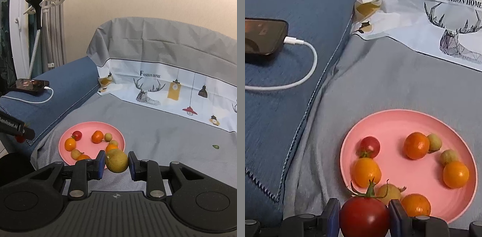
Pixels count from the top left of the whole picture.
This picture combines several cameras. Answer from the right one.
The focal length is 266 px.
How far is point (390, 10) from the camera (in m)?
0.66
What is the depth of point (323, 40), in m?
0.41
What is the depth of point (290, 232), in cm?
8.8
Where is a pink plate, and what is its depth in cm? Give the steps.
Position in the image: (447, 131)
Endpoints: (346, 134), (477, 183)
Size in pixels = √((477 − 346)² + (183 − 134)²) = 140 px
Physical size ≈ 20.3 cm
Depth = focal length × physical size ÷ size in pixels = 266 × 20.3 ÷ 140 = 38.6 cm
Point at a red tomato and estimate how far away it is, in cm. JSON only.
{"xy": [364, 226], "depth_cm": 12.7}
